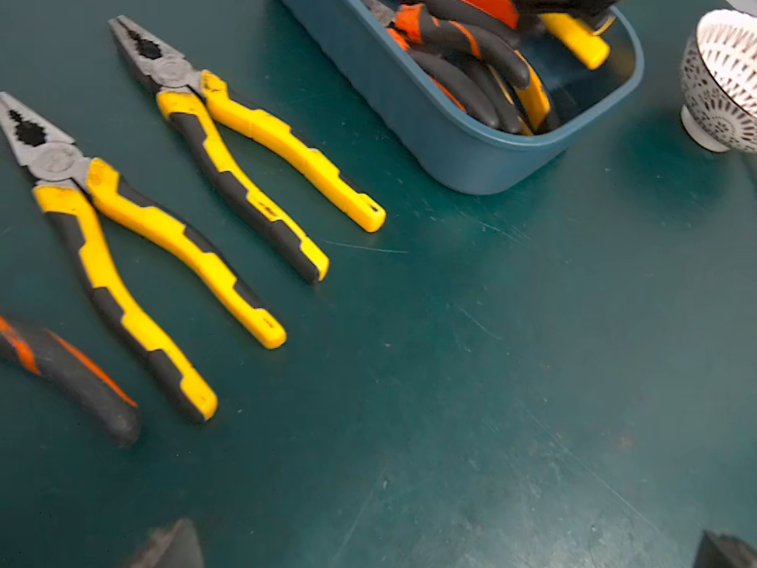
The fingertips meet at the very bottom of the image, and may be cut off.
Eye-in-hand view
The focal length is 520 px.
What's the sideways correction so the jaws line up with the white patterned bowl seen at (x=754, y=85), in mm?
right 242 millimetres
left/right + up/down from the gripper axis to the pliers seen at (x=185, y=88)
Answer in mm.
left 137 millimetres, then up 43 millimetres
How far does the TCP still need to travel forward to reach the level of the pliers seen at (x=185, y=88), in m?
about 0.221 metres
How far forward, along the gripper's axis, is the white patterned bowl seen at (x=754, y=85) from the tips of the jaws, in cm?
about 36.7 centimetres
